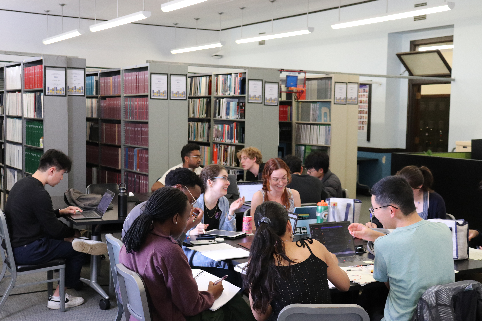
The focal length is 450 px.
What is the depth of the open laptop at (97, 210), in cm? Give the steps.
Endpoints: (74, 219), (111, 191)
True size ≈ 40.4 cm
Size in the image = √((111 − 74)² + (219 − 191)²) = 46 px
Distance = focal length × true size / size in the image = 450 × 40.4 / 46 = 395.2 cm
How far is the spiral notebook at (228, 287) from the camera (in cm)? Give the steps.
Endpoints: (191, 269), (237, 292)
True size ≈ 27.7 cm
Size in the image = √((237 − 191)² + (292 − 269)²) = 51 px
Distance = focal length × true size / size in the image = 450 × 27.7 / 51 = 244.4 cm
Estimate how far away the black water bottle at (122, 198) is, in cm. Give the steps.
Endpoints: (122, 183), (122, 217)
True size ≈ 28.4 cm
Size in the image = 217 − 183 = 34 px
Distance = focal length × true size / size in the image = 450 × 28.4 / 34 = 375.9 cm
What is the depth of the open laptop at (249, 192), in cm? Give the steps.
Endpoints: (237, 186), (262, 186)
True size ≈ 25.5 cm
Size in the image = 262 − 237 = 25 px
Distance = focal length × true size / size in the image = 450 × 25.5 / 25 = 459.0 cm
